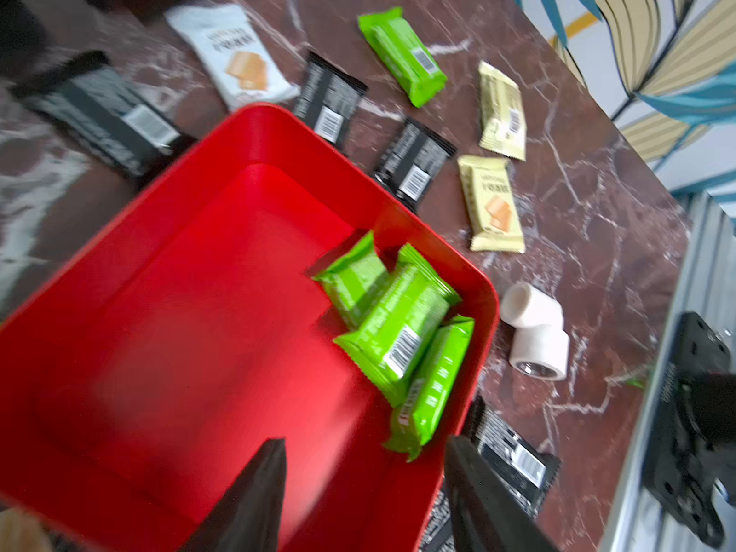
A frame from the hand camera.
1. How far does the storage box at (x=210, y=311) lie from the point of view of this shot, in millimetres?
183 mm
2. What's the range from the camera to the surface at (x=560, y=409), in millimetres?
266 mm
3. Quick one: depth of the surface at (x=476, y=154), in millimetres?
305 mm
4. Check if the surface at (x=291, y=442) is closer to camera than the surface at (x=136, y=41). Answer yes or no.
Yes
